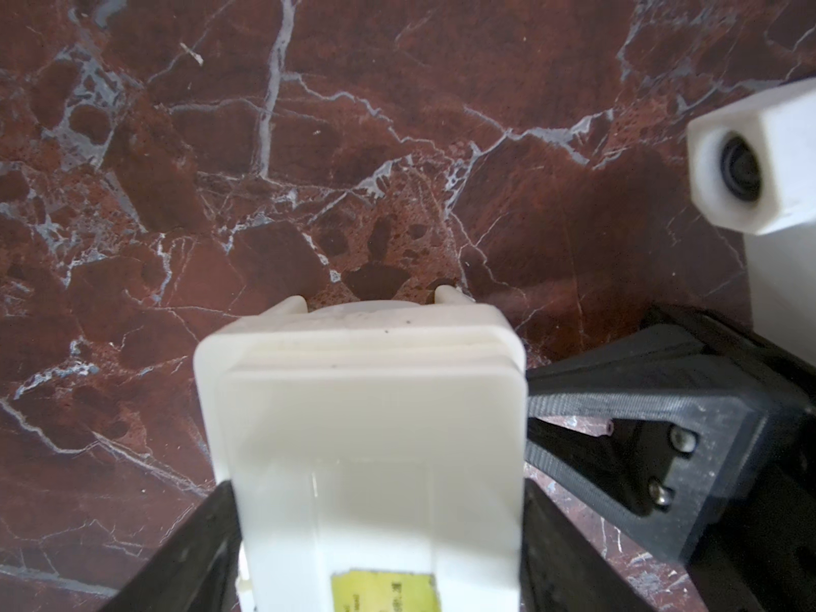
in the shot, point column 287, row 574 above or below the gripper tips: Below.
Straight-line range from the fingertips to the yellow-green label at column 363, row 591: 0.02m.
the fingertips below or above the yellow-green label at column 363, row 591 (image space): Above.
